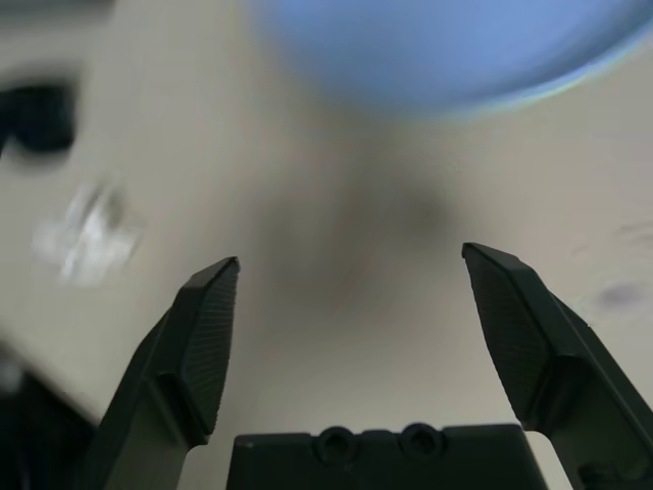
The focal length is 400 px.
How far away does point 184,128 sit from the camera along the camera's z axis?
0.23 metres

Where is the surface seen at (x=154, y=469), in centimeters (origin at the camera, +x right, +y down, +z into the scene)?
(-3.2, 4.3, 7.6)

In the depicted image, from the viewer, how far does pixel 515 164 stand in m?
0.17

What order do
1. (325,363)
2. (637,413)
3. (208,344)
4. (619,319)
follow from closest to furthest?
1. (637,413)
2. (208,344)
3. (619,319)
4. (325,363)

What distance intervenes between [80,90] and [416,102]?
8.44 inches

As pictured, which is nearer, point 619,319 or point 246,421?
point 619,319

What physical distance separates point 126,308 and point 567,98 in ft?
0.84

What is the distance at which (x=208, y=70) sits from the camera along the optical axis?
0.737 ft

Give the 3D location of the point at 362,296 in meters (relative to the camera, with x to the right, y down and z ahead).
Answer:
(0.020, 0.026, 0.196)

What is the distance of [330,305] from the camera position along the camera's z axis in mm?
202

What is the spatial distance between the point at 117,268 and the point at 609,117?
0.27 metres

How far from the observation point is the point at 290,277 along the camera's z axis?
209mm

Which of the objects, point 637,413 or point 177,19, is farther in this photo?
point 177,19

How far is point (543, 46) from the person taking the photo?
6.68 inches

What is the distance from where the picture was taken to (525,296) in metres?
0.09

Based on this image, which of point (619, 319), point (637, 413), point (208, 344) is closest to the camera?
point (637, 413)

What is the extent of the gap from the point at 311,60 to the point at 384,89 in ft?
0.14

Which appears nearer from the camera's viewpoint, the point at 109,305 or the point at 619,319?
the point at 619,319

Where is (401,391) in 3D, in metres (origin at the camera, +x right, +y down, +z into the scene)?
(0.038, 0.070, 0.190)

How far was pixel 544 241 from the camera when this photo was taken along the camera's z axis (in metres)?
0.17

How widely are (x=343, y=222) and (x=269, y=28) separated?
0.11 meters

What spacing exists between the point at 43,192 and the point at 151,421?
256mm

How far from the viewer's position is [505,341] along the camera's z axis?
99mm
